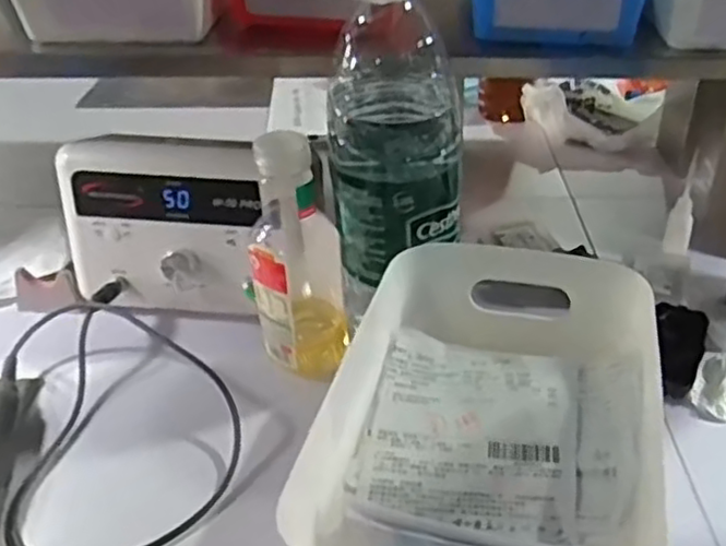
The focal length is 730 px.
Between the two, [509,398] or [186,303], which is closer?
[509,398]

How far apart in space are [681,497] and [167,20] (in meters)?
0.527

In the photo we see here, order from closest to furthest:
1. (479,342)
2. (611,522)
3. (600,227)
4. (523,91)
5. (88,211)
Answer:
1. (611,522)
2. (479,342)
3. (88,211)
4. (600,227)
5. (523,91)

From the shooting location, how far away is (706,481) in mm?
500

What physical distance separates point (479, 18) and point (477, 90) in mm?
458

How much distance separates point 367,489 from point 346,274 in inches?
7.60

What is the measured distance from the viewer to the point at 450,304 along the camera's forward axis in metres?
0.595

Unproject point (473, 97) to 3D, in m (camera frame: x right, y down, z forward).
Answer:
(0.160, -0.251, 1.048)

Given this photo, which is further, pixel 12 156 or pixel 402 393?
pixel 12 156

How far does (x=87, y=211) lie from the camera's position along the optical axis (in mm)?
673

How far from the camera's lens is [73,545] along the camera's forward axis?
51.4 centimetres

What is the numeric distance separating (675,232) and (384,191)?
34.8 centimetres

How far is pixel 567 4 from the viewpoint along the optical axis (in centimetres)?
57.3

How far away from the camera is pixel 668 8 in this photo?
1.889 feet

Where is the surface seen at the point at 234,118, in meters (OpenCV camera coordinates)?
(-0.182, -0.224, 1.116)

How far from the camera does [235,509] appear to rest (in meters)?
0.518

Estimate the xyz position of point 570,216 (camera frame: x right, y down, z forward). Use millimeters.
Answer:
(239, -65, 822)

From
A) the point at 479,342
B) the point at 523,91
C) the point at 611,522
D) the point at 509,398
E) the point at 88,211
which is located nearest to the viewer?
the point at 611,522

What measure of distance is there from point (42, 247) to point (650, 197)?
65.6cm

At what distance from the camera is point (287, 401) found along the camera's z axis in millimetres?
603

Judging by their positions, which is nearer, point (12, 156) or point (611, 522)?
point (611, 522)

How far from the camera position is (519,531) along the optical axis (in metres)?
0.465

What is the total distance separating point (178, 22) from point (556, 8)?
0.294 meters
